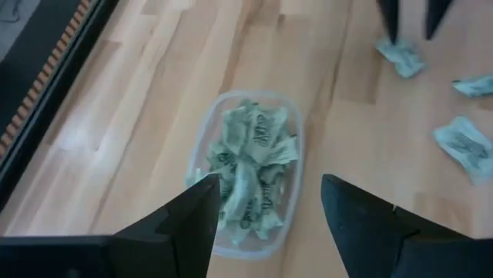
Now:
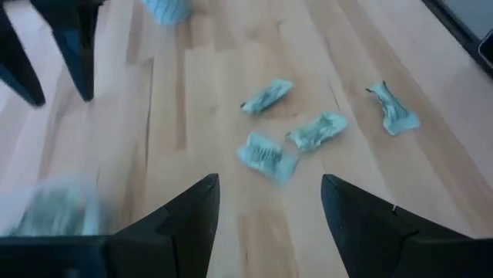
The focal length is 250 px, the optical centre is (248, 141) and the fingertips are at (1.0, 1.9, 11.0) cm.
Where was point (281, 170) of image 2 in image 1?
[482, 168]
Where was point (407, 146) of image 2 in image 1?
out of view
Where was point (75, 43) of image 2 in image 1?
out of view
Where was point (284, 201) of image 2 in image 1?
[474, 199]
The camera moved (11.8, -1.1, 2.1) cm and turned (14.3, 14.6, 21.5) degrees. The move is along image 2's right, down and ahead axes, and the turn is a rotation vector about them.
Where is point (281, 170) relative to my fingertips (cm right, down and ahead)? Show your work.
Same point in image 1: (482, 168)
Lens distortion: small
With the camera's turn undone = (482, 168) rotated by (-14.3, -14.6, -21.5) degrees = (392, 157)
Disparity in x = 392 - 281 = 111 px
Pixels from centre = 392 - 248 = 144 px
Depth = (focal length × move right - pixels from centre × move ahead) / disparity = (250 × 11.8 - 144 × 2.1) / 111 = (2950 - 302.4) / 111 = 2647.6 / 111 = 23.9 cm
Right of the camera = (x - centre x) × depth / focal length = (281 - 248) × 23.9 / 250 = 3.2 cm
Down from the camera = (y - centre y) × depth / focal length = (170 - 141) × 23.9 / 250 = 2.8 cm
From the fingertips = (right, down, depth) - fingertips = (3.2, 2.8, 23.9) - (1.0, 1.9, 11.0) = (2.2, 0.9, 12.9) cm
Between the fingers? no
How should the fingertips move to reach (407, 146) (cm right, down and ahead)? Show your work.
Same point in image 1: out of view, so can't triangulate
Depth by eye ≈ 22.6 cm
Right of the camera = (x - centre x) × depth / focal length = (407 - 248) × 22.6 / 250 = 14.4 cm
Down from the camera = (y - centre y) × depth / focal length = (146 - 141) × 22.6 / 250 = 0.5 cm
From the fingertips = (right, down, depth) - fingertips = (14.4, 0.5, 22.6) - (1.0, 1.9, 11.0) = (13.4, -1.4, 11.6) cm
Between the fingers? no
